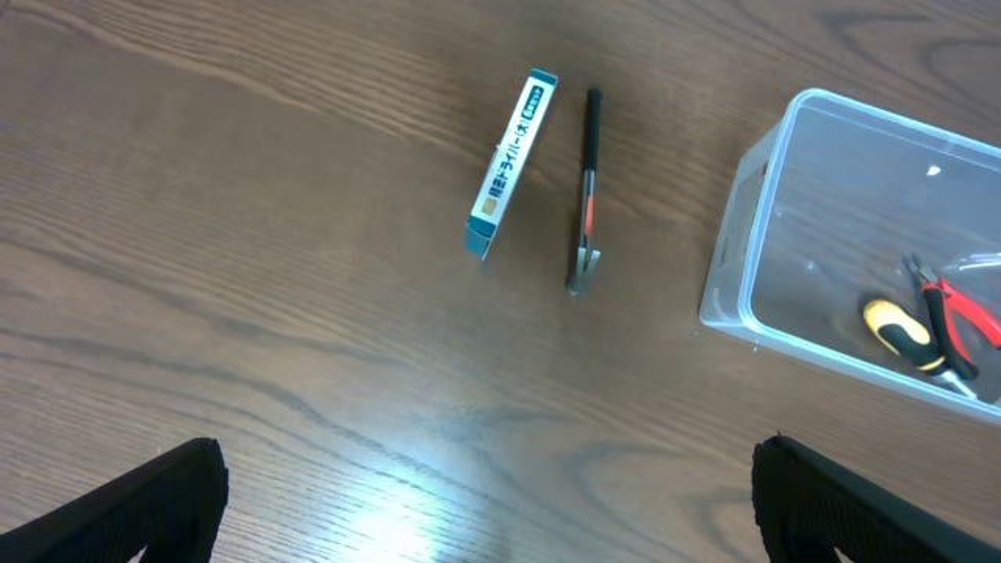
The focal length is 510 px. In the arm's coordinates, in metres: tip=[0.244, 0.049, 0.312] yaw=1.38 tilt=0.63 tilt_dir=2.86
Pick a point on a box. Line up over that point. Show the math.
Box: pixel (509, 158)
Spot straight below the gripper: (475, 392)
Gap right in the picture ≈ 0.020 m
Gap up in the picture ≈ 0.168 m
Picture right, in the arm's axes = (cos(yaw), sin(yaw)) = (cos(1.38), sin(1.38)) = (0.190, 0.982)
Picture up, in the arm's axes = (-sin(yaw), cos(yaw)) = (-0.982, 0.190)
Move = gap right × picture right + gap up × picture up = 0.020 × (0.190, 0.982) + 0.168 × (-0.982, 0.190) = (-0.161, 0.052) m
New position = tip + move = (0.244, 0.049) + (-0.161, 0.052) = (0.083, 0.101) m
Length of the move = √((-0.161)² + 0.052²) = 0.169 m
Lined up before moving (within 0.02 m)? 0.169 ≥ 0.02, so no
